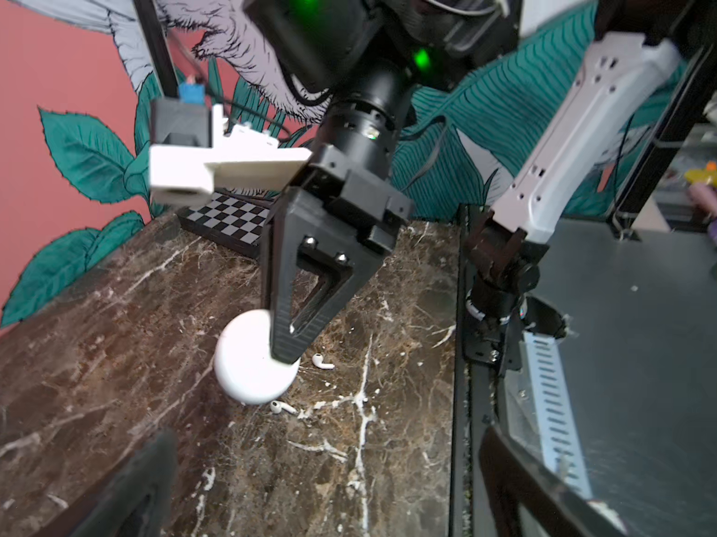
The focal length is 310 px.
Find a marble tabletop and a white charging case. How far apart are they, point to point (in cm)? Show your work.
Marble tabletop: at (82, 382), depth ≈ 44.6 cm
White charging case: at (249, 364), depth ≈ 16.8 cm
Difference in the image plane ≈ 32.4 cm
Depth difference = 44.6 − 16.8 = 27.8 cm
Straight-line distance = √(difference in the image plane² + depth difference²) = √(32.4² + 27.8²) = 42.7 cm
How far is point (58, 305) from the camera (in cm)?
56.4
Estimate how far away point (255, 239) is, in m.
0.617
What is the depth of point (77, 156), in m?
0.627
